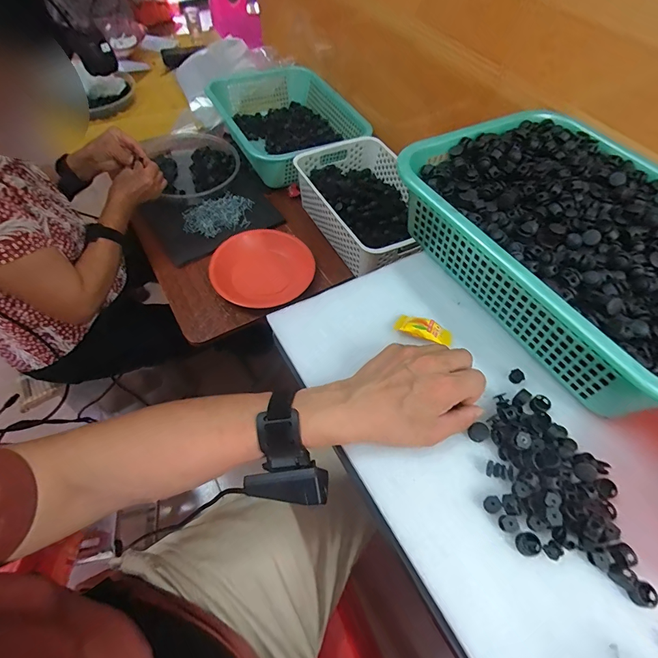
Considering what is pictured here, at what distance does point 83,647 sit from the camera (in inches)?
9.69

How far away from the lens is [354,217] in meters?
0.730

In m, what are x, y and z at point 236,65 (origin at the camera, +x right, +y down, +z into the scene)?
(-0.265, -0.753, 1.082)

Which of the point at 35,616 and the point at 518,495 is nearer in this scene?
the point at 35,616

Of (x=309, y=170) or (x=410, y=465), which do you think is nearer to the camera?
(x=410, y=465)

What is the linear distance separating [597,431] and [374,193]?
59.5 cm

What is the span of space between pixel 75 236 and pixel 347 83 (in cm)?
85.8

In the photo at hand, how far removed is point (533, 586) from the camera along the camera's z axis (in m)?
0.293

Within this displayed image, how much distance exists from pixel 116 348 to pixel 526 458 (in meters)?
0.790

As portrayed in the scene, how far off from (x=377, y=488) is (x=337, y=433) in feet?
0.190

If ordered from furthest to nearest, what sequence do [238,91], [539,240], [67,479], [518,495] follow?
[238,91]
[539,240]
[518,495]
[67,479]

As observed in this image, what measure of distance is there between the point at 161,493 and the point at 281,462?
10.8 cm

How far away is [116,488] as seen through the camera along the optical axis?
1.015ft

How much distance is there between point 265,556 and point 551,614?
289 millimetres

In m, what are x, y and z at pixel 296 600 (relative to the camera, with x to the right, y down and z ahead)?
(-0.037, 0.310, 0.433)

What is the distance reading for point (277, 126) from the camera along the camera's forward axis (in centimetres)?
103.5

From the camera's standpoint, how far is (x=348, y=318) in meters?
0.446

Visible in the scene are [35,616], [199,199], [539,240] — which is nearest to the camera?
[35,616]

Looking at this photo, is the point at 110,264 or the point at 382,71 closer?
the point at 110,264

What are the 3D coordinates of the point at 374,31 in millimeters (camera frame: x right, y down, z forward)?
(127, -821, 1045)

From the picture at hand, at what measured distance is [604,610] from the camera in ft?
0.927

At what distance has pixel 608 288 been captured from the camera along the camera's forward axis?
357mm

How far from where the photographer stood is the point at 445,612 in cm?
29.0
